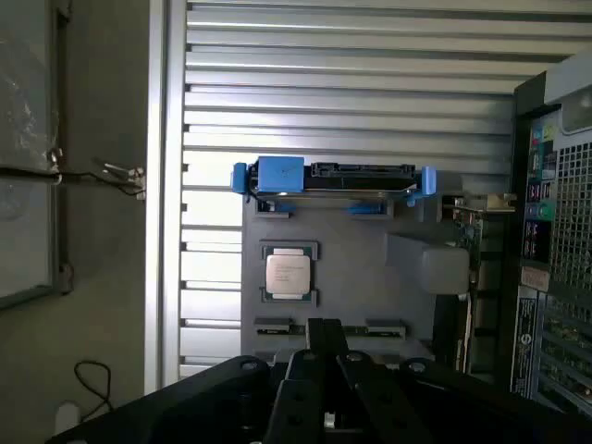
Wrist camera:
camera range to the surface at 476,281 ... 285 mm
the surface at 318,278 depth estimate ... 363 mm
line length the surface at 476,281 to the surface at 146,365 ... 329 mm
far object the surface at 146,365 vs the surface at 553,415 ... the surface at 146,365
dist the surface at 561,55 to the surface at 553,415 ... 403 mm
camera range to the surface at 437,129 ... 362 mm
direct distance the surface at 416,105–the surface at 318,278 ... 198 mm
